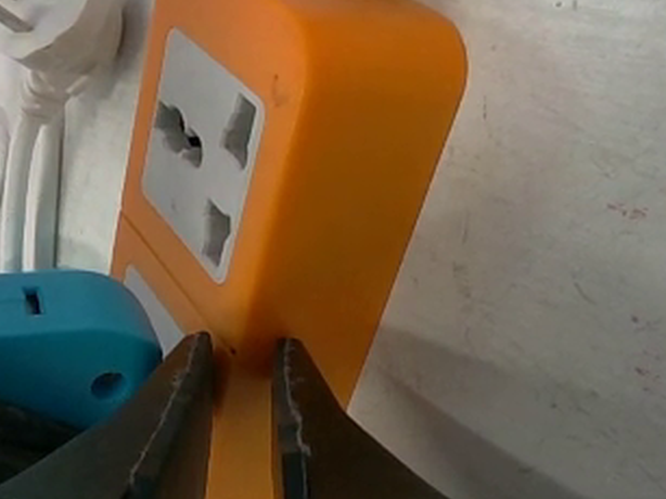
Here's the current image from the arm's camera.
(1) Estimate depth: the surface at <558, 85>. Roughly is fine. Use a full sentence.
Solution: Seen from the camera, the surface at <558, 85> lies at a depth of 123 millimeters.
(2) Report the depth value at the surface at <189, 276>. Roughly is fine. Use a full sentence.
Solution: The surface at <189, 276> appears at a camera distance of 149 millimeters.
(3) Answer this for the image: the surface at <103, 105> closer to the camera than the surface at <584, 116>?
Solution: No
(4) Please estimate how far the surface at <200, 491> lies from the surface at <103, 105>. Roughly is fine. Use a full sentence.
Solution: The distance separating the surface at <200, 491> and the surface at <103, 105> is roughly 151 millimeters.
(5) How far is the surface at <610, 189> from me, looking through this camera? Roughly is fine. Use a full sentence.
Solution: From where the picture was taken, the surface at <610, 189> is about 118 millimeters away.
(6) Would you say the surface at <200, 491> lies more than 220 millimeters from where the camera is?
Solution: No
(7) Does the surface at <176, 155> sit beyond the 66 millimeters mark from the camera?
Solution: Yes
